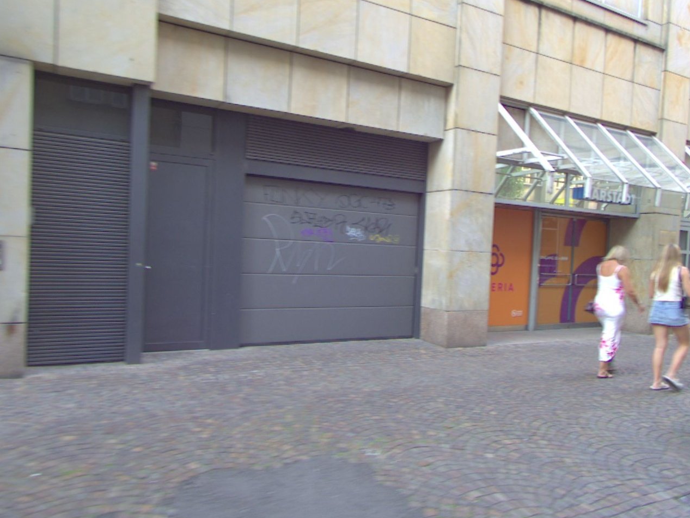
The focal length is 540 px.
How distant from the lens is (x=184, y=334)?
692 centimetres

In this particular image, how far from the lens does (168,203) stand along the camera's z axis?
678 centimetres

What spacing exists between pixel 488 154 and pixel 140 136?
520 cm

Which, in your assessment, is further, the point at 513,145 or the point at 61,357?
the point at 513,145

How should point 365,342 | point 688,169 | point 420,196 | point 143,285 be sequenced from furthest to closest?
point 688,169
point 420,196
point 365,342
point 143,285

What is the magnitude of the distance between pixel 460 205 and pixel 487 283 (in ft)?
7.73

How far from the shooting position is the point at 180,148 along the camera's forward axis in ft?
22.3

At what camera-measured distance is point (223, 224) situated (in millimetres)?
7139

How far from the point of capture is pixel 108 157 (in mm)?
6070

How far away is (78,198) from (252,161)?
2.26 metres

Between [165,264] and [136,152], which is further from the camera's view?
[165,264]

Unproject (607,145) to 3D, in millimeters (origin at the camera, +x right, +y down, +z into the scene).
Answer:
(5045, -2099, 10447)

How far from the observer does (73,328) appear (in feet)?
19.7

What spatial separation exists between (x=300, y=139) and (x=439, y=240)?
2.59m

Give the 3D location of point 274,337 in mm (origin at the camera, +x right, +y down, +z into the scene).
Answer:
(-1010, 1093, 7699)

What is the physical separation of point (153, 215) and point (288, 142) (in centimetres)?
209

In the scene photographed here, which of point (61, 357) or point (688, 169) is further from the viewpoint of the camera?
point (688, 169)

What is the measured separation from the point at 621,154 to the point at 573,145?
32.6 inches

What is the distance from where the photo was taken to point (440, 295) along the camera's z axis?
27.3ft

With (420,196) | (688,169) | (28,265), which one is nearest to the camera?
(28,265)

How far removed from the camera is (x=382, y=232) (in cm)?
855

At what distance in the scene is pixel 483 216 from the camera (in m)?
8.54

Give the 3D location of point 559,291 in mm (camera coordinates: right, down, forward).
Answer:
(4428, 657, 11175)
